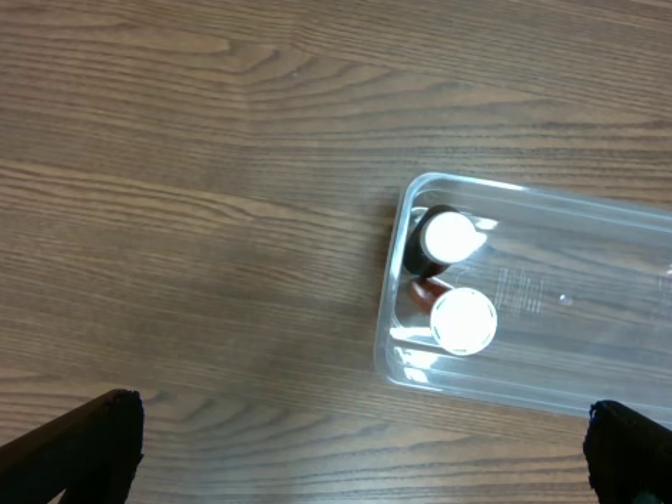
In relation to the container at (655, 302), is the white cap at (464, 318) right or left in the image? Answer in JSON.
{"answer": "left"}
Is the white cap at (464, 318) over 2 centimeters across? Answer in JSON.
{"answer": true}
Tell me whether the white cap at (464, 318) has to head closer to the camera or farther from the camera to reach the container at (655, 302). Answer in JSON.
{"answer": "farther"}
